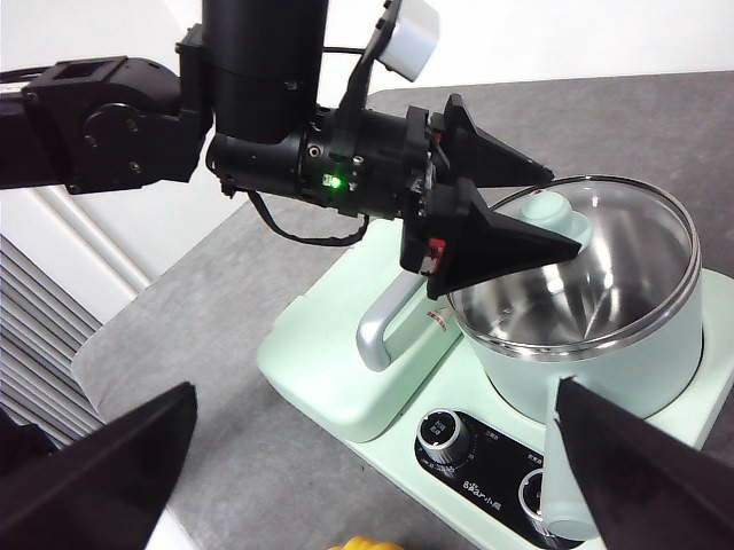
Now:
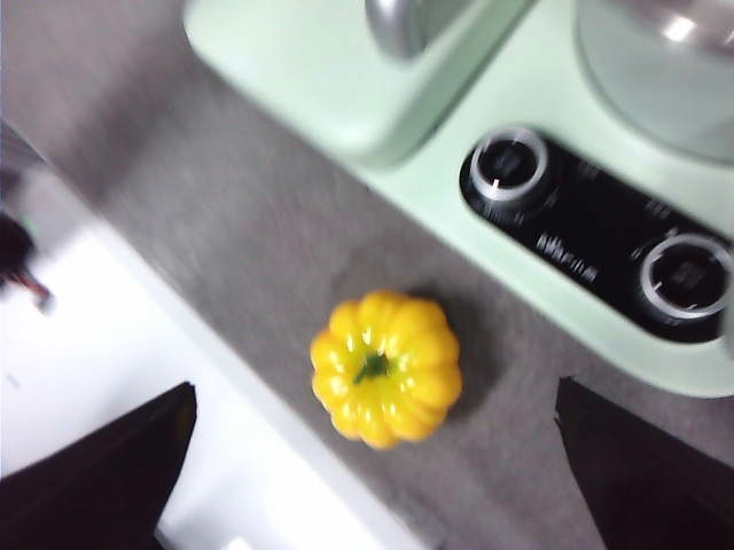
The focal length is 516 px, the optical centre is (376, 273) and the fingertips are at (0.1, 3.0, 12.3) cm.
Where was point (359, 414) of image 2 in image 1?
out of view
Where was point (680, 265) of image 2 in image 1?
[538, 487]
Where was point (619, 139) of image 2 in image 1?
[509, 417]
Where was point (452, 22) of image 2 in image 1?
[407, 349]
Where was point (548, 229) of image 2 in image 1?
[470, 478]
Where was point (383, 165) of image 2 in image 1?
[367, 439]
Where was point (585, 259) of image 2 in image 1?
[492, 497]
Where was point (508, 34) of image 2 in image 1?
[443, 360]
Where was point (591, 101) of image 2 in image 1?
[493, 395]
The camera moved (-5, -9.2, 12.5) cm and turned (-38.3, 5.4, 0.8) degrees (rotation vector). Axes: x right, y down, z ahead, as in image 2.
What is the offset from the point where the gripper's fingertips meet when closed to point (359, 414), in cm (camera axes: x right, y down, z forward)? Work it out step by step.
Match in image 1: out of view, so can't triangulate
Estimated depth ≈ 26.6 cm
Right of the camera = (x − centre x) × depth ÷ focal length = (359 − 376) × 26.6 ÷ 516 = -0.9 cm
Down from the camera = (y − centre y) × depth ÷ focal length = (414 − 273) × 26.6 ÷ 516 = 7.3 cm
Offset = (right, down, depth) − fingertips = (-0.9, 7.3, 26.6) − (0.1, 3.0, 12.3) = (-1.0, 4.3, 14.3) cm
Between the fingers? no
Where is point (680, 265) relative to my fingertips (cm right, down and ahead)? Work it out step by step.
Match in image 1: (538, 487)
Lens distortion: small
Corrected for the turn = (538, 487) rotated by (38.3, -5.4, -0.8) degrees = (480, 124)
Parallax in x = 480 − 680 = -200 px
Pixels from centre = 480 − 376 = 104 px
Depth = (focal length × move right − pixels from centre × move ahead) ÷ parallax = (516 × (-5) − 104 × 12.5) ÷ (-200) = (-2580 − 1300) ÷ (-200) = -3880 ÷ (-200) = 19.4 cm
Right of the camera = (x − centre x) × depth ÷ focal length = (680 − 376) × 19.4 ÷ 516 = 11.4 cm
Down from the camera = (y − centre y) × depth ÷ focal length = (265 − 273) × 19.4 ÷ 516 = -0.3 cm
Offset = (right, down, depth) − fingertips = (11.4, -0.3, 19.4) − (0.1, 3.0, 12.3) = (11.3, -3.3, 7.1) cm
Between the fingers? no
